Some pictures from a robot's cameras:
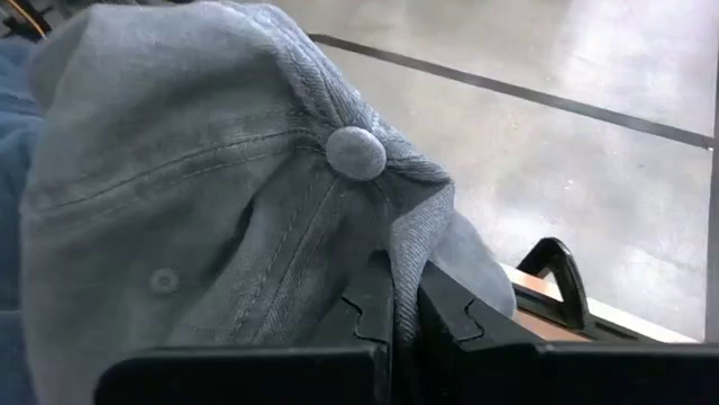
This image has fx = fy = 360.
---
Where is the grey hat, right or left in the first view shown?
Left
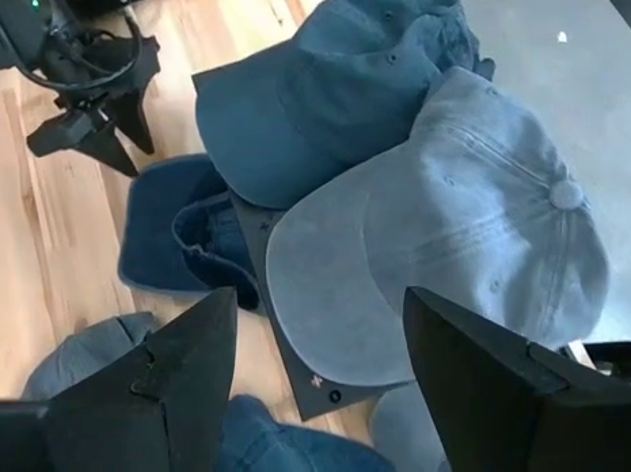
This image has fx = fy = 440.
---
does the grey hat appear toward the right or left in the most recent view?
Right
